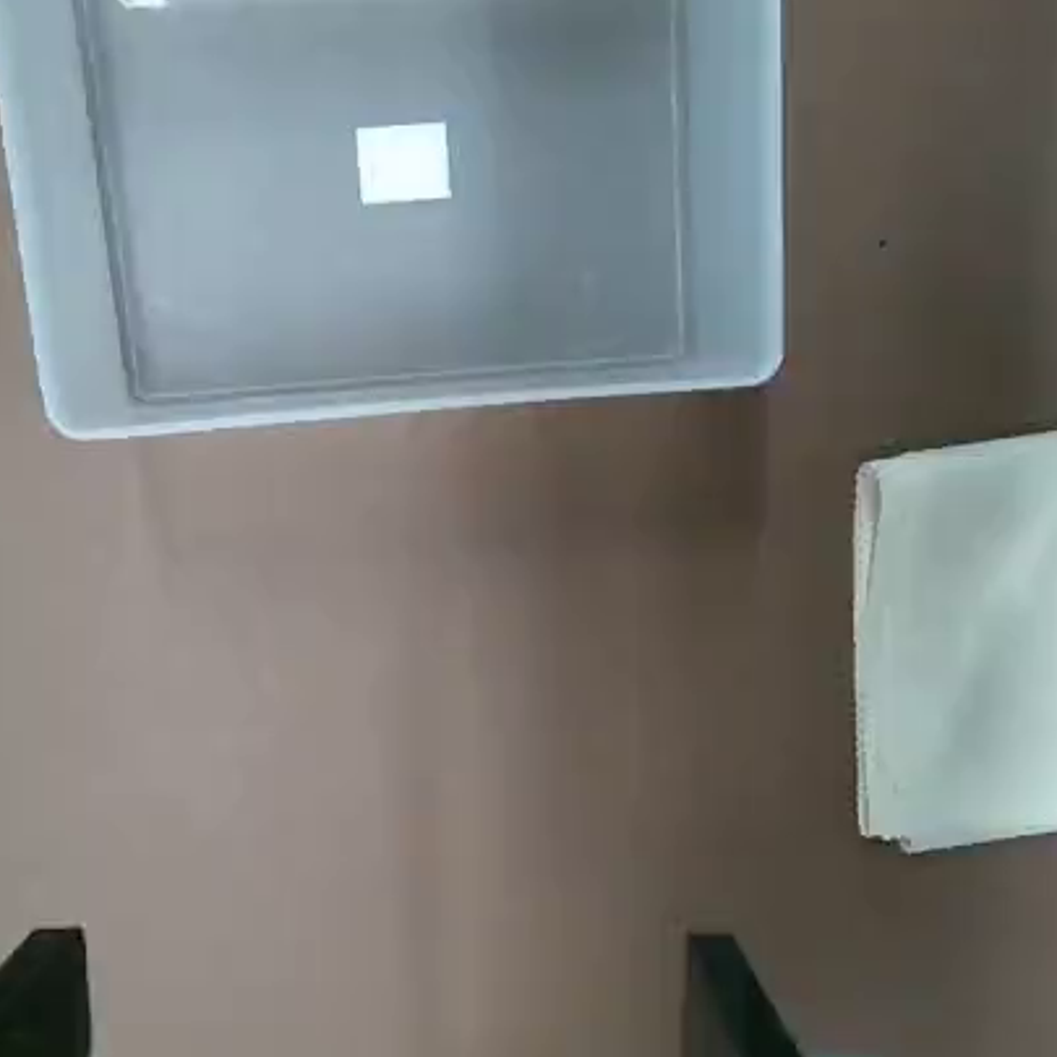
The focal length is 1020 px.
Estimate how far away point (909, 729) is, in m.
0.583
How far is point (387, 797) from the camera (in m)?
0.589
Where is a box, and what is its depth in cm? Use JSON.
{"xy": [390, 395], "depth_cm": 48.7}
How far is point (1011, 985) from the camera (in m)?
0.640
